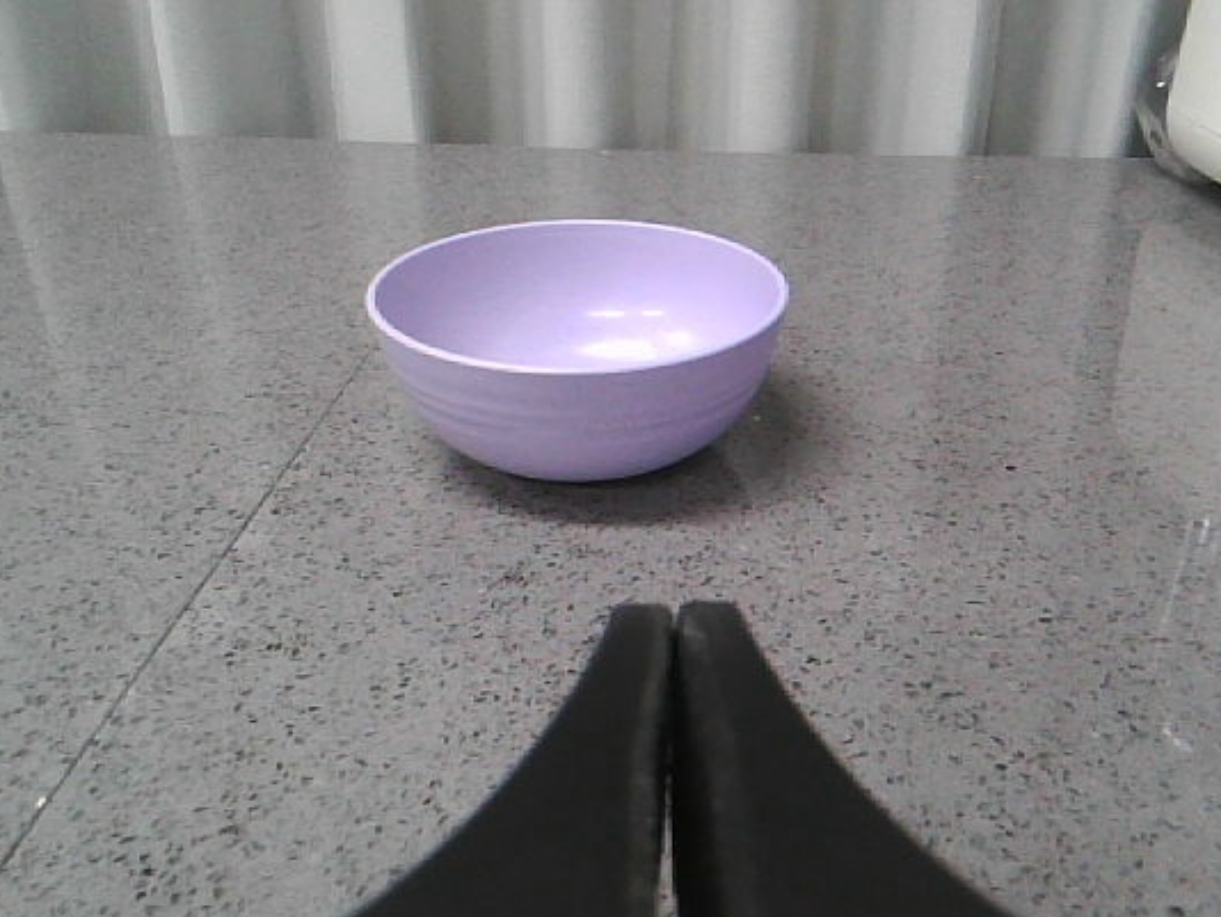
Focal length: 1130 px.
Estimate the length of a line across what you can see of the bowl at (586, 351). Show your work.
Actual size ~ 11.4 cm
Opposite edges: (385, 351), (771, 351)
Apparent size = 771 - 385 = 386 px
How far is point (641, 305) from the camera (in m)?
0.423
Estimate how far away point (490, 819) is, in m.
0.077
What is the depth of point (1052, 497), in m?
0.364
